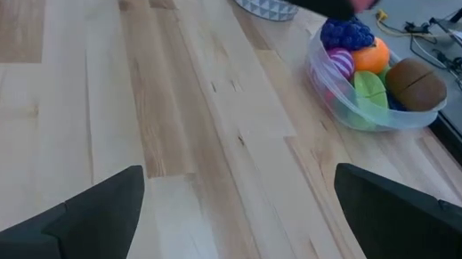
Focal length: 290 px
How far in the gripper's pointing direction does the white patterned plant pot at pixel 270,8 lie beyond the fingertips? Looks like 396 mm.
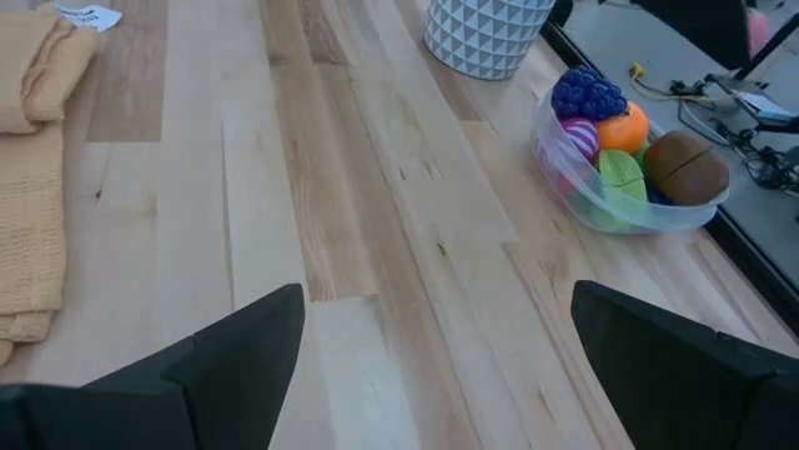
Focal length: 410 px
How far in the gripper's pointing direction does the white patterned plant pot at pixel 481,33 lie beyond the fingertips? Looks like 378 mm.
